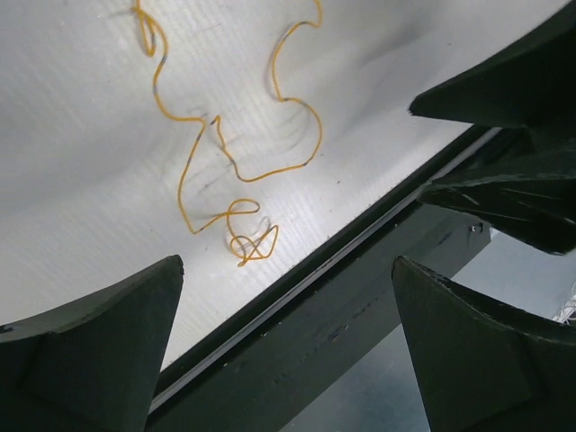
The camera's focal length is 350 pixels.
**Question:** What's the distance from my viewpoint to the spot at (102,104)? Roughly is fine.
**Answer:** Roughly 17 centimeters.

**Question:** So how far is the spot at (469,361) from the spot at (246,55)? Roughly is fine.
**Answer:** Roughly 18 centimeters.

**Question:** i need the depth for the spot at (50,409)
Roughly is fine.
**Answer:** Roughly 7 centimeters.

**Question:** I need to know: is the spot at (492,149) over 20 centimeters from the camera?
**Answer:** Yes.

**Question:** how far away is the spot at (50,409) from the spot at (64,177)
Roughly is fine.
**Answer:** Roughly 14 centimeters.

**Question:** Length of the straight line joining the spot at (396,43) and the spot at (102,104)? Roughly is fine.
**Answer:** Roughly 19 centimeters.

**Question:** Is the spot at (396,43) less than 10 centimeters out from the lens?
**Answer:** No.

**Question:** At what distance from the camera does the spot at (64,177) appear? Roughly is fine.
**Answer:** Roughly 17 centimeters.

